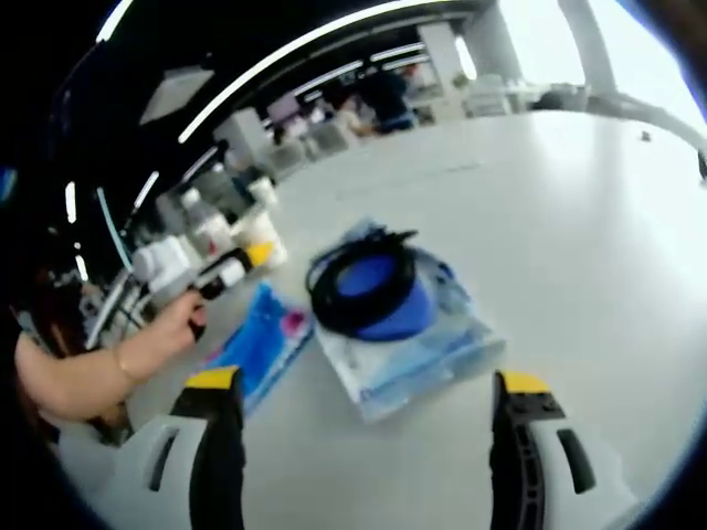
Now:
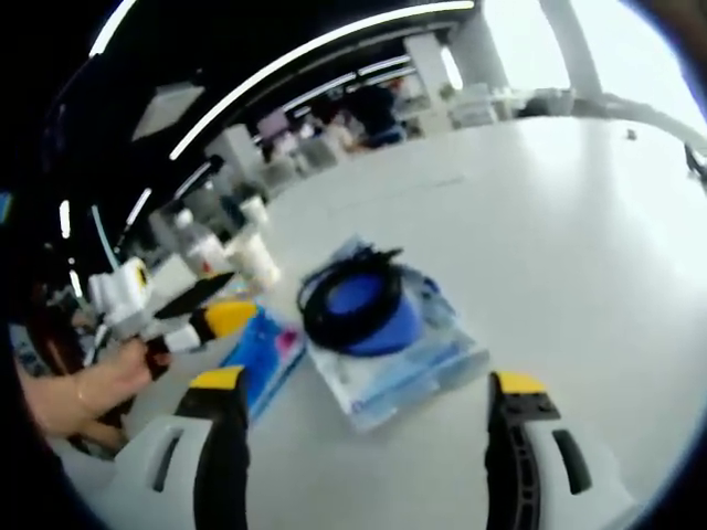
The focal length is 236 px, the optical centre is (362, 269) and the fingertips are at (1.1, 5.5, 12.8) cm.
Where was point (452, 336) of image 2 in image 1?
[466, 323]
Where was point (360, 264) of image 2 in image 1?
[372, 245]
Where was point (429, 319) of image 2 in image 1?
[443, 305]
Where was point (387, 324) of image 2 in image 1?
[398, 308]
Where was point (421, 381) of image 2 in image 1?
[434, 369]
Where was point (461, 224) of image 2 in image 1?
[476, 210]
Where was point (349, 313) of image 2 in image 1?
[359, 295]
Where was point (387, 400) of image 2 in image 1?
[398, 388]
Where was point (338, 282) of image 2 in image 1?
[349, 263]
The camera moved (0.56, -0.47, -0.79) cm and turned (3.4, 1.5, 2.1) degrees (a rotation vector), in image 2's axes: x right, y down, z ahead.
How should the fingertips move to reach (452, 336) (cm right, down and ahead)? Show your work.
In image 1: (466, 323)
Lens distortion: too large to triangulate
Depth ≈ 16.1 cm
Right of the camera ≈ 6.6 cm
Down from the camera ≈ 4.9 cm
From the fingertips = (right, down, depth) − fingertips = (6.6, 4.9, 16.1) − (1.1, 5.5, 12.8) = (5.5, -0.6, 3.3) cm
Between the fingers? no
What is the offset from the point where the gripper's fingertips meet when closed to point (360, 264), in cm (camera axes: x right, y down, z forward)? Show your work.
In image 1: (372, 245)
Lens distortion: small
Without the rotation = (372, 245) rotated by (-3.4, -1.5, -2.1) degrees = (365, 259)
Parallax in x = 365 − 360 = 5 px, too small to triangulate
Depth ≈ 26.0 cm
Right of the camera = (x − centre x) × depth / focal length = (360 − 362) × 26.0 / 236 = -0.2 cm
Down from the camera = (y − centre y) × depth / focal length = (264 − 269) × 26.0 / 236 = -0.6 cm
From the fingertips = (right, down, depth) − fingertips = (-0.2, -0.6, 26.0) − (1.1, 5.5, 12.8) = (-1.3, -6.1, 13.2) cm
Between the fingers? no
